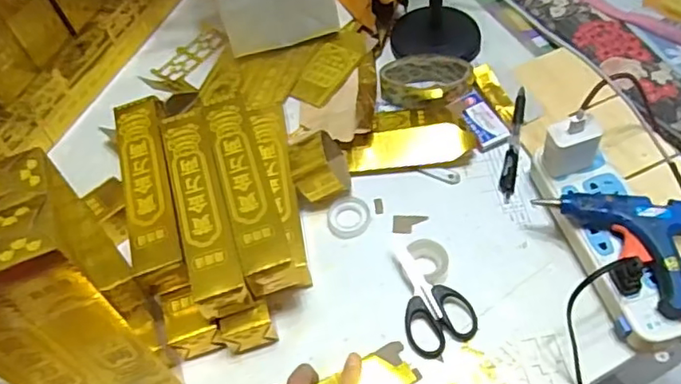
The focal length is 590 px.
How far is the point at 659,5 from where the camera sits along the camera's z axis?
1137 millimetres

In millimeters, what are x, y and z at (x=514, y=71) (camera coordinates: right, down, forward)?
(203, -141, 685)

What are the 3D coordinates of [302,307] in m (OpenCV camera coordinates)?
(-0.035, 0.108, 0.557)

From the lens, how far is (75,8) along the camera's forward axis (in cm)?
75.9

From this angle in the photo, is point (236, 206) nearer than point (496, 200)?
Yes

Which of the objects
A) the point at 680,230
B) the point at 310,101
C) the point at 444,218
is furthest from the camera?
the point at 310,101

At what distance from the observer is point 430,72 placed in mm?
691

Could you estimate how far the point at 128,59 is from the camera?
77.4cm

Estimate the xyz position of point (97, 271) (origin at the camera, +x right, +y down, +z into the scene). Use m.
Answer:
(-0.190, 0.062, 0.473)

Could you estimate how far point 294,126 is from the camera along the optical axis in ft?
2.258

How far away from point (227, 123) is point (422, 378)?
0.970ft

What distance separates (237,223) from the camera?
51.3 cm

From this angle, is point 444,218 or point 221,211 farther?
point 444,218

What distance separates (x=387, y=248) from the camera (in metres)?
0.574

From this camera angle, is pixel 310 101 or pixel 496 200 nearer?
pixel 496 200

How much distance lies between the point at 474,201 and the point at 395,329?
0.505 ft

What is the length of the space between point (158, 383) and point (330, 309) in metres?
0.159

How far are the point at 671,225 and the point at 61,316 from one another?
0.472m

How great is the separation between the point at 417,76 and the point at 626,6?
712mm

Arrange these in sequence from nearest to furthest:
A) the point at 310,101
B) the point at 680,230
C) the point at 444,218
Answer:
1. the point at 680,230
2. the point at 444,218
3. the point at 310,101

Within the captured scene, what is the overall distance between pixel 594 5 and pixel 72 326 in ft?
3.744

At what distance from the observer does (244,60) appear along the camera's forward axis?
29.56 inches

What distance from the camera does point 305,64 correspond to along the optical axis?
2.391 ft
